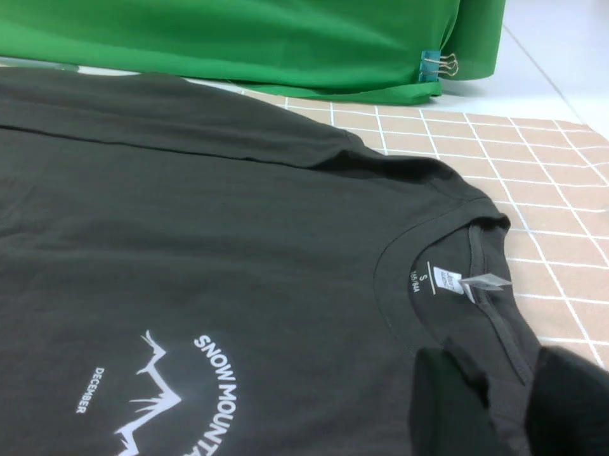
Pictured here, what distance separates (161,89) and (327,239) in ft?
0.87

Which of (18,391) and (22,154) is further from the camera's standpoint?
(22,154)

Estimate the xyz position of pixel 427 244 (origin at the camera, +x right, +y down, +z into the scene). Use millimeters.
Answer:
(85, 12, 398)

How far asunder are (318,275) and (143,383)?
0.429 ft

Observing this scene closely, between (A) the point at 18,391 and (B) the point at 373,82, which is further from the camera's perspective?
(B) the point at 373,82

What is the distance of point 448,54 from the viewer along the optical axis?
0.59 m

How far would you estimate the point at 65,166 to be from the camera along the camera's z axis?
459 millimetres

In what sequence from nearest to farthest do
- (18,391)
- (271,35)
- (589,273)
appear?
(18,391) → (589,273) → (271,35)

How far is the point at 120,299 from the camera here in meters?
0.34

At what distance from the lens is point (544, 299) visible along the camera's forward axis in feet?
1.19

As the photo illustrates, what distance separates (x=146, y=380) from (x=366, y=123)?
0.34 meters

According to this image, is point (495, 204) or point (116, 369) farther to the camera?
point (495, 204)

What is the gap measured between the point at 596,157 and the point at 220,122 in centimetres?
33.8

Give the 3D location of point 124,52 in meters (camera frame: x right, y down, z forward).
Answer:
(-0.195, -0.190, 0.621)

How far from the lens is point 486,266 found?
14.96 inches

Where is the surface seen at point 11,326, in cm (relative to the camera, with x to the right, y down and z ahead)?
(-16.3, 5.5, 31.5)

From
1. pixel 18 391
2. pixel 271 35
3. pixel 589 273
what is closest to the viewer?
pixel 18 391

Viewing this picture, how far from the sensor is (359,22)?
0.56 m

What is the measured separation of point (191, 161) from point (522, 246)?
268mm

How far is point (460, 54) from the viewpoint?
59.5 cm

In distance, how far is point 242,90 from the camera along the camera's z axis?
58.7cm

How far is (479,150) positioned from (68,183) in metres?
0.35

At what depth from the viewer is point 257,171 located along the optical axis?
476mm
